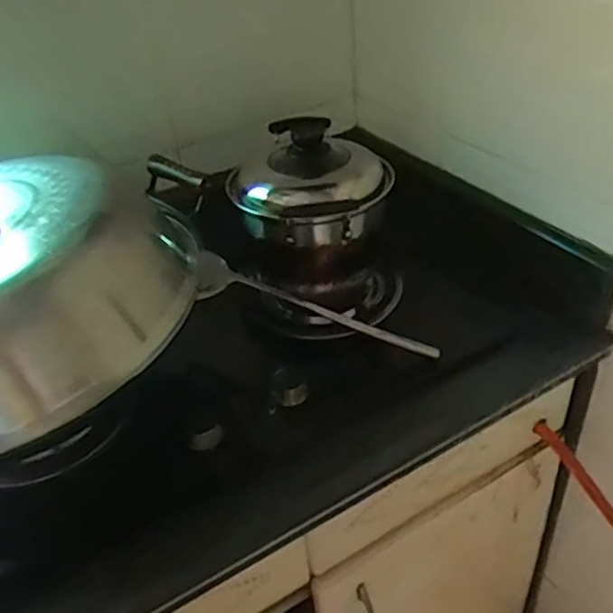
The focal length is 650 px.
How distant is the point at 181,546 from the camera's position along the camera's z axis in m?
0.650

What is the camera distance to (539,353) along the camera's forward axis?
778 mm

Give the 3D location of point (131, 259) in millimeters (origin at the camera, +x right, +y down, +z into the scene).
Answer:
(-165, -44, 610)

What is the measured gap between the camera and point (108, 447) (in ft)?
2.406

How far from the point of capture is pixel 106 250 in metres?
0.602

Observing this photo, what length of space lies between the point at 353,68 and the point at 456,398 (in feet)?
2.134

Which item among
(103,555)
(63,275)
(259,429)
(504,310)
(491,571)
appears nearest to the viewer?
(63,275)

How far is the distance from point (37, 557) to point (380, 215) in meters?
0.535

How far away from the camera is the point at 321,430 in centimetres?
73.6

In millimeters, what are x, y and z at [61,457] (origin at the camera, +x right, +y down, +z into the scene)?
(-270, 167, 716)

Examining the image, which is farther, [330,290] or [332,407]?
[330,290]

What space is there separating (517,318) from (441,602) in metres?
0.487

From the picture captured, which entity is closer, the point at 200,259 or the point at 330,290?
the point at 200,259

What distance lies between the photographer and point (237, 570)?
0.645 metres

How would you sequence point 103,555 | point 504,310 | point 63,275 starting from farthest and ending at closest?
1. point 504,310
2. point 103,555
3. point 63,275

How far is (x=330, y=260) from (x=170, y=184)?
32.4 cm

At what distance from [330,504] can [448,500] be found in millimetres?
241

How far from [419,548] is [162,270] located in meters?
0.525

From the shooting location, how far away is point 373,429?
0.734 metres

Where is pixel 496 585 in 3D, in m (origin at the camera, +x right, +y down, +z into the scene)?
(0.315, 0.462, 1.073)

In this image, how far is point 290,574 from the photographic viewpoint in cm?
74.4

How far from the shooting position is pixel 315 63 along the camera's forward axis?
1400 millimetres

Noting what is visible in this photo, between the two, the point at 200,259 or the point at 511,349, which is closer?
the point at 200,259
